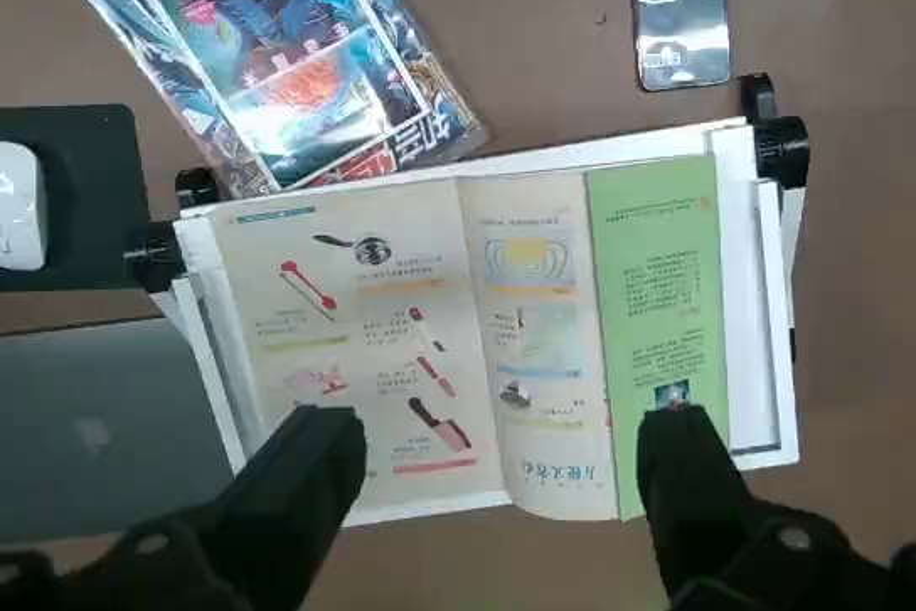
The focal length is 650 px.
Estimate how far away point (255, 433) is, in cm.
47.5
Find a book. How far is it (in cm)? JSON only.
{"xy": [499, 320], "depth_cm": 43.2}
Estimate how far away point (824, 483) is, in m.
0.62
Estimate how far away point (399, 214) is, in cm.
43.6
